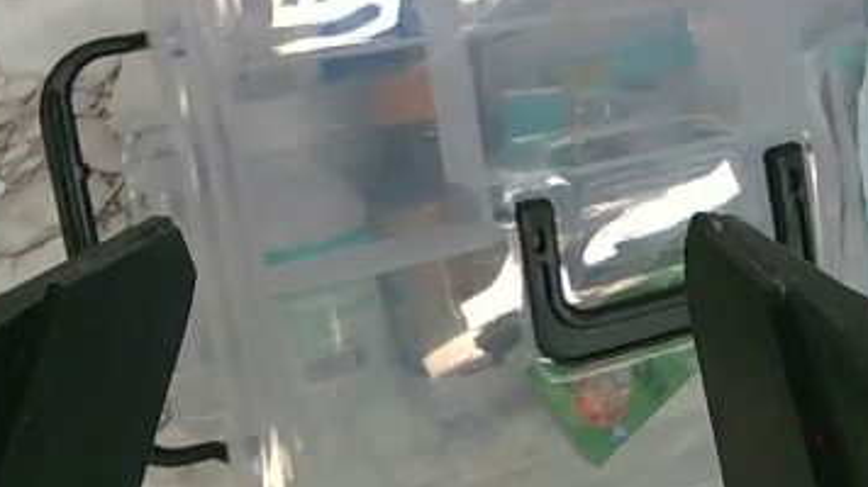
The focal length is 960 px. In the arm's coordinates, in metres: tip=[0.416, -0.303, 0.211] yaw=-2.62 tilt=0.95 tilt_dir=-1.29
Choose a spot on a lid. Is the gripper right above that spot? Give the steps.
Lid: pixel (498, 8)
Spot straight below the gripper: (357, 211)
Offset right in the image ≈ 0.033 m
Offset up in the image ≈ 0.046 m
Image right, in the arm's axes = (cos(yaw), sin(yaw)) = (cos(-2.62), sin(-2.62)) = (-0.867, -0.498)
Image up, in the arm's axes = (-sin(yaw), cos(yaw)) = (0.498, -0.867)
Move = offset right · image right + offset up · image up = 0.033 · (-0.867, -0.498) + 0.046 · (0.498, -0.867) = (-0.006, -0.056) m
Target = tip + move = (0.416, -0.303) + (-0.006, -0.056) = (0.410, -0.359) m
Distance to move = √((-0.006)² + (-0.056)²) = 0.056 m
Lined up (within 0.02 m)? 0.056 ≥ 0.02, so no
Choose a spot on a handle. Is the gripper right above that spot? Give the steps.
Handle: pixel (615, 332)
Spot straight below the gripper: (357, 211)
Offset right in the image ≈ 0.061 m
Offset up in the image ≈ -0.030 m
Image right, in the arm's axes = (cos(yaw), sin(yaw)) = (cos(-2.62), sin(-2.62)) = (-0.867, -0.498)
Image up, in the arm's axes = (-sin(yaw), cos(yaw)) = (0.498, -0.867)
Move = offset right · image right + offset up · image up = 0.061 · (-0.867, -0.498) + (-0.030) · (0.498, -0.867) = (-0.068, -0.004) m
Target = tip + move = (0.416, -0.303) + (-0.068, -0.004) = (0.348, -0.307) m
Distance to move = √((-0.068)² + (-0.004)²) = 0.068 m
Lined up (within 0.02 m)? 0.068 ≥ 0.02, so no
